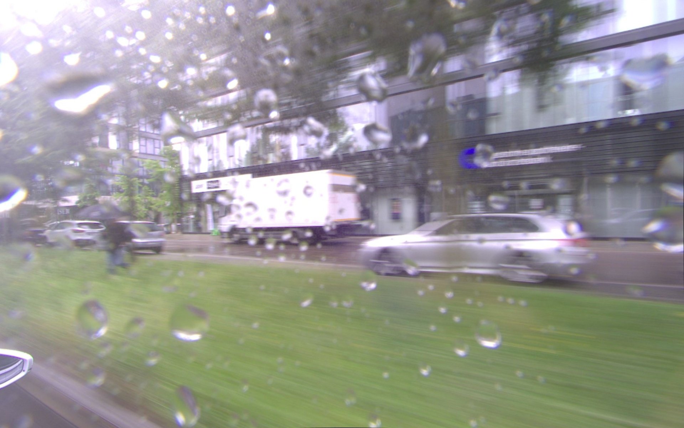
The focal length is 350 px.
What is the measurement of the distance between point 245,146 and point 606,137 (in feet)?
75.1

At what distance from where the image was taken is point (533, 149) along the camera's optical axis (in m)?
17.2

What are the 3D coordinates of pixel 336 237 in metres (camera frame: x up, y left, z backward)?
(-0.75, 0.29, -16.54)

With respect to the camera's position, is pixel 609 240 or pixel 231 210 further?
pixel 231 210

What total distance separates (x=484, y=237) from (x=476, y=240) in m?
0.17

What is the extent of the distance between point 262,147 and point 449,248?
2602 cm

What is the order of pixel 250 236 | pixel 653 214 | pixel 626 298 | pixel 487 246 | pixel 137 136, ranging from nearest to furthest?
pixel 626 298 < pixel 487 246 < pixel 137 136 < pixel 653 214 < pixel 250 236

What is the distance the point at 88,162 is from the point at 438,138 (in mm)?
15392

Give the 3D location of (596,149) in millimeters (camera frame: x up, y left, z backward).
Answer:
(2979, -11161, -15365)

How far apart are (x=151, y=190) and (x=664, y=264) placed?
167 ft

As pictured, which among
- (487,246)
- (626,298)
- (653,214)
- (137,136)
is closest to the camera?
(626,298)

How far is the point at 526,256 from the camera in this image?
6904 mm

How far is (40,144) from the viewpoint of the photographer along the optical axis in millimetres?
9420

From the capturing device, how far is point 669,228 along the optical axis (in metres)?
14.3

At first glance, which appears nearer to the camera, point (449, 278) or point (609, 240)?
point (449, 278)

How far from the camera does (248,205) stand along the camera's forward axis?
19.1m

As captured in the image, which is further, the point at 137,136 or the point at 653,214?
the point at 653,214

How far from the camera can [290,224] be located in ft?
57.6

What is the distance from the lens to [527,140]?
1655 centimetres

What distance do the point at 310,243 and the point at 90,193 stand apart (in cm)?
3669

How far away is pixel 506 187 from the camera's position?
17.2 m

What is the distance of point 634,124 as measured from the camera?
572 inches

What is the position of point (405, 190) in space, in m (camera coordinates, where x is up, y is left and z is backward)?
(1.67, -3.69, -20.26)
